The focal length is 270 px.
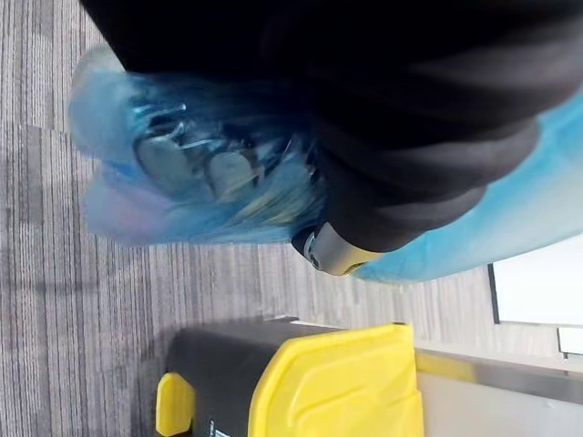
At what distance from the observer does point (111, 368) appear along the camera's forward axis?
54.5 cm

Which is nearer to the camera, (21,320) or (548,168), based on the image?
(548,168)

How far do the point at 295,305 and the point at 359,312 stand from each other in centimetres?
34.8

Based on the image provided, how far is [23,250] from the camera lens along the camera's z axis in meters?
0.478

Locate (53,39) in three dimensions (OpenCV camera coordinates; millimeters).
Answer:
(-489, -371, 537)

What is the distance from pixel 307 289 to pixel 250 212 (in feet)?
2.767

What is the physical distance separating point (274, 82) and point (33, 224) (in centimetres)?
63.5

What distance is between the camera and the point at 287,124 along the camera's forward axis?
3.29 inches

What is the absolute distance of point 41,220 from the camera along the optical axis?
1.638 ft

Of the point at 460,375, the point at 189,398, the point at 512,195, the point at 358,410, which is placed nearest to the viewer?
the point at 512,195

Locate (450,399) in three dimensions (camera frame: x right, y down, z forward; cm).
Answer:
(24.5, 28.2, 45.7)

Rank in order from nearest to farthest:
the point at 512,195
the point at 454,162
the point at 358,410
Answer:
the point at 454,162, the point at 512,195, the point at 358,410

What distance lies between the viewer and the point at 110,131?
0.086 metres

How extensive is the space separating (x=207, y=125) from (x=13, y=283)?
2.012 feet

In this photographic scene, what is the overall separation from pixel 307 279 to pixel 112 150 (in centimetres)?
87.7

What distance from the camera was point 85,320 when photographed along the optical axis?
1.728 ft

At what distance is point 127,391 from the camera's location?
557mm

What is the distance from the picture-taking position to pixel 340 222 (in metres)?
0.097

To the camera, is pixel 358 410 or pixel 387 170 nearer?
pixel 387 170

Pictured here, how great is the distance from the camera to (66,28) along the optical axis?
0.553m

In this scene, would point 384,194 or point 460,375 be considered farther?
point 460,375

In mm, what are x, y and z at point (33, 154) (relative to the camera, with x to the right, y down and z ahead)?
(-488, -134, 501)

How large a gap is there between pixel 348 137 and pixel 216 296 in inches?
28.17
